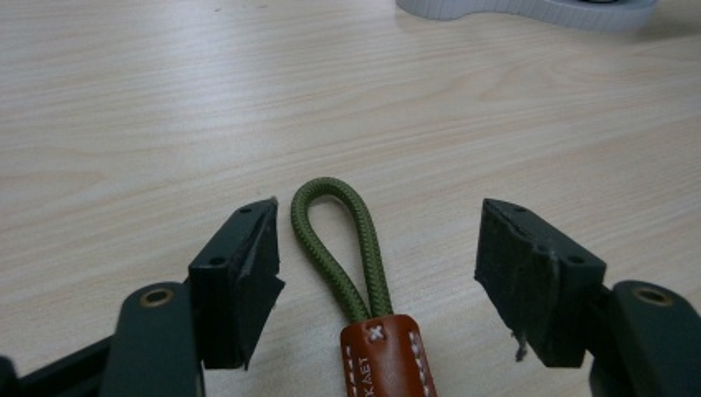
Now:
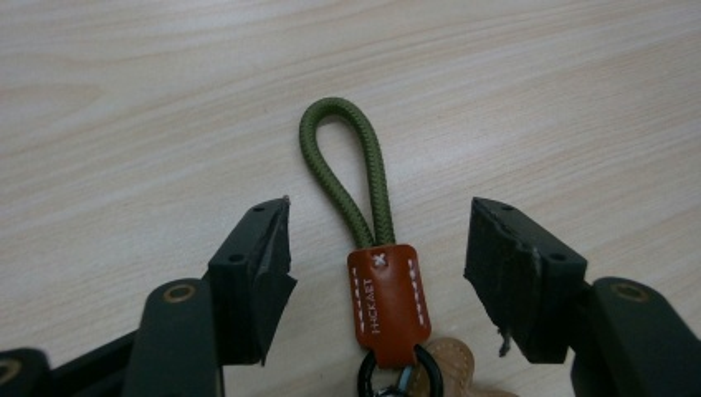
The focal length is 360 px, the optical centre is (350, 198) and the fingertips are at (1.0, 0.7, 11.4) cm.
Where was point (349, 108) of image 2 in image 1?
[341, 185]
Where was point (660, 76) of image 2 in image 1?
[636, 161]
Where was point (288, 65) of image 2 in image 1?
[283, 154]
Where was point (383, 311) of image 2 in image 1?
[382, 394]
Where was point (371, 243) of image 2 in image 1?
[366, 317]
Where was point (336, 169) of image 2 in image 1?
[328, 244]
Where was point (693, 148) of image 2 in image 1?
[690, 222]
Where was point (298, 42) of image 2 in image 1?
[293, 136]
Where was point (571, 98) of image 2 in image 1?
[556, 179]
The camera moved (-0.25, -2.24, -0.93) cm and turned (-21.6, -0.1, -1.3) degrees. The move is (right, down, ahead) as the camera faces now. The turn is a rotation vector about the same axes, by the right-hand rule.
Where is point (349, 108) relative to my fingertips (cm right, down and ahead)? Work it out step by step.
Same point in image 1: (341, 185)
Lens distortion: small
With the camera's turn undone = (341, 185) rotated by (21.6, 0.1, 1.3) degrees = (343, 40)
Disparity in y = 40 - 108 = -68 px
Pixels from centre = 40 - 198 = -158 px
Depth = (focal length * move down - pixels from centre * move ahead) / disparity = (360 * (-2.24) - (-158) * (-0.93)) / (-68) = (-806.4 - 146.94) / (-68) = -953.34 / (-68) = 14.0 cm
Right of the camera = (x - centre x) * depth / focal length = (349 - 350) * 14.0 / 360 = 0.0 cm
Down from the camera = (y - centre y) * depth / focal length = (108 - 198) * 14.0 / 360 = -3.5 cm
Offset = (right, down, depth) - fingertips = (0.0, -3.5, 14.0) - (1.0, 0.7, 11.4) = (-1.0, -4.2, 2.6) cm
If I closed now, would that point be between the fingertips? no
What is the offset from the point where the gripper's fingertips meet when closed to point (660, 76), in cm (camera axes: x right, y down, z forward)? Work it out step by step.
Same point in image 1: (636, 161)
Lens distortion: small
With the camera's turn undone = (636, 161) rotated by (21.6, 0.1, 1.3) degrees = (673, 18)
Disparity in y = 18 - 76 = -58 px
Pixels from centre = 18 - 198 = -180 px
Depth = (focal length * move down - pixels from centre * move ahead) / disparity = (360 * (-2.24) - (-180) * (-0.93)) / (-58) = (-806.4 - 167.4) / (-58) = -973.8 / (-58) = 16.8 cm
Right of the camera ~ 14.6 cm
Down from the camera ~ -5.8 cm
Offset = (right, down, depth) - fingertips = (14.6, -5.8, 16.8) - (1.0, 0.7, 11.4) = (13.6, -6.5, 5.4) cm
If I closed now, would that point be between the fingertips? no
